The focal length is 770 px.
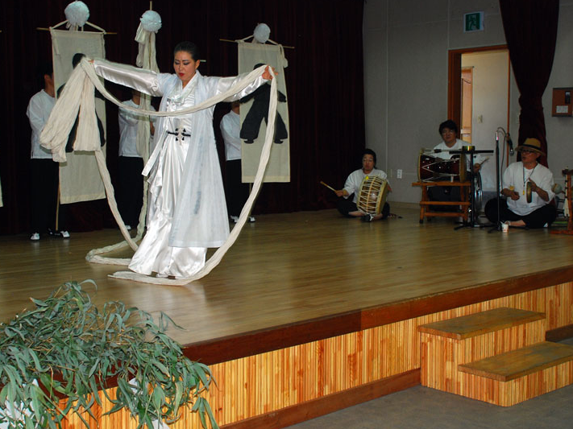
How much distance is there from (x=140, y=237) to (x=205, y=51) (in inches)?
138

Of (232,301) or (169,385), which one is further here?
(232,301)

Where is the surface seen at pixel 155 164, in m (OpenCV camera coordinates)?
(-0.81, -0.31, 4.76)

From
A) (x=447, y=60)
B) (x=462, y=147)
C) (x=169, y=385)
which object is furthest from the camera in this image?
(x=447, y=60)

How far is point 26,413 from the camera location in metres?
2.54

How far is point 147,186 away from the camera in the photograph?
17.0ft

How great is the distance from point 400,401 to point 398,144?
22.2ft

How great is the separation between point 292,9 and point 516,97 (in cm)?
291

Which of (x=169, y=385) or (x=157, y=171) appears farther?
(x=157, y=171)

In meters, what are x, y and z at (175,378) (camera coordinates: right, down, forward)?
(-0.41, 0.61, 2.85)

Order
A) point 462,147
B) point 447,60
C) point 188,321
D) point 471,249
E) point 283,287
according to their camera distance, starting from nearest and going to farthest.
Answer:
point 188,321
point 283,287
point 471,249
point 462,147
point 447,60

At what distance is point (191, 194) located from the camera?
14.7 ft

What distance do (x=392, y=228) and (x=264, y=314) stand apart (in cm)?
403

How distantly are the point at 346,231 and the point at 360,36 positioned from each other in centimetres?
407

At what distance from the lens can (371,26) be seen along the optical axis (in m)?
10.5

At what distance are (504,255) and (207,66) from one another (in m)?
4.38

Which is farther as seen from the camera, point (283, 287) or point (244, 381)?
point (283, 287)

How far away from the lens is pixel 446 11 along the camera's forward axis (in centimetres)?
962

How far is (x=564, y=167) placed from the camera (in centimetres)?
868

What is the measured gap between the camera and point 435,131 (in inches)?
387

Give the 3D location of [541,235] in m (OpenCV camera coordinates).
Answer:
(2.26, 0.19, 6.90)

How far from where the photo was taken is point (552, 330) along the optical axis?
5076mm

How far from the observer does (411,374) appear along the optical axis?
4.05m
